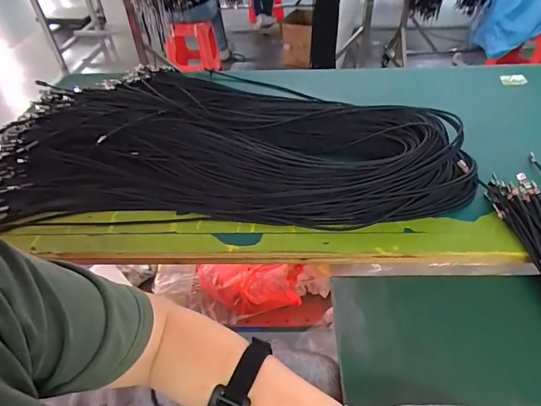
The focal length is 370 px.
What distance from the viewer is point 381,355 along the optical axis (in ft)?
1.302

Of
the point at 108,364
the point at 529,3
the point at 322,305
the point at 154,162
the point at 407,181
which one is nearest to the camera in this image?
the point at 108,364

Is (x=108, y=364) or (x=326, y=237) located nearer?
(x=108, y=364)

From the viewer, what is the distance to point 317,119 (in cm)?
64.0

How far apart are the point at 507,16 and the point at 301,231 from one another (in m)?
2.248

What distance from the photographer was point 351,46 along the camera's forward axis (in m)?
1.961

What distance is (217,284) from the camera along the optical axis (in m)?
0.762

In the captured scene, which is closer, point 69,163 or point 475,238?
point 475,238

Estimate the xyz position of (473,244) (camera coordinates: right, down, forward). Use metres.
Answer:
(0.277, 0.056, 0.487)

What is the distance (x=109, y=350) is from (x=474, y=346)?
0.367m

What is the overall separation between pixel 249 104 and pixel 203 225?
28.4 centimetres

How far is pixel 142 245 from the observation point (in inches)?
19.72

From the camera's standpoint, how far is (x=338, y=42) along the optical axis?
207.8cm

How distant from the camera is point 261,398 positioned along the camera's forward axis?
1.062ft

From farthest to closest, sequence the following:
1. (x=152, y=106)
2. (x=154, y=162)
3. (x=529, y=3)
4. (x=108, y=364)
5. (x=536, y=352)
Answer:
(x=529, y=3) → (x=152, y=106) → (x=154, y=162) → (x=536, y=352) → (x=108, y=364)

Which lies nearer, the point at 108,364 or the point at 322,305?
the point at 108,364

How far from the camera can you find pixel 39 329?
0.238 m

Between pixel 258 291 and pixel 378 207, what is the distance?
0.330m

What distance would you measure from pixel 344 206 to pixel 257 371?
0.809 feet

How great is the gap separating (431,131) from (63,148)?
23.06 inches

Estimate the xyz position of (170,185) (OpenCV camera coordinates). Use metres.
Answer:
(-0.153, -0.027, 0.574)

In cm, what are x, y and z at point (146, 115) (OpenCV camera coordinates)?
(-21.4, -15.2, 64.9)

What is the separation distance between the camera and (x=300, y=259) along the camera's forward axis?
486mm
